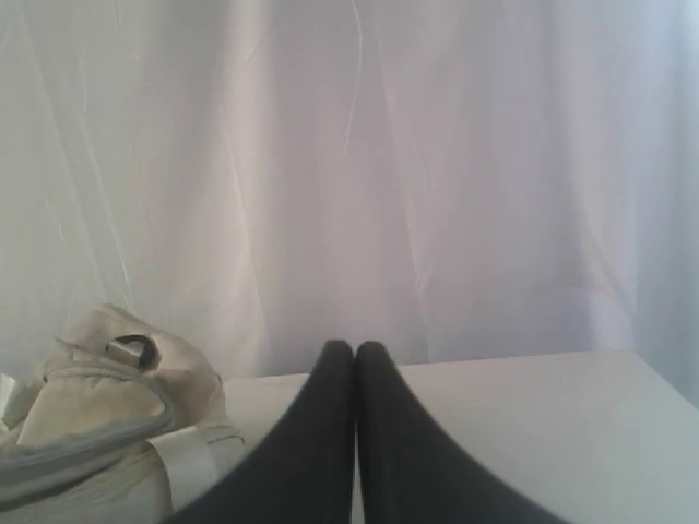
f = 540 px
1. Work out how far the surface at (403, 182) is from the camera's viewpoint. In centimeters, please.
78.3
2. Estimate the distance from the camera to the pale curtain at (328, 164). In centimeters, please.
79.0
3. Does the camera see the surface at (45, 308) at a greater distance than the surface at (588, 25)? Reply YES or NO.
YES.
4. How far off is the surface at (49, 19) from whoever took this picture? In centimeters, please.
82.6
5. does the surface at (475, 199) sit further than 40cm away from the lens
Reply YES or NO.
YES.
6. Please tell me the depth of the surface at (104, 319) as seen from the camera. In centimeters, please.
56.0
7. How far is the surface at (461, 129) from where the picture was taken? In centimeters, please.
76.1
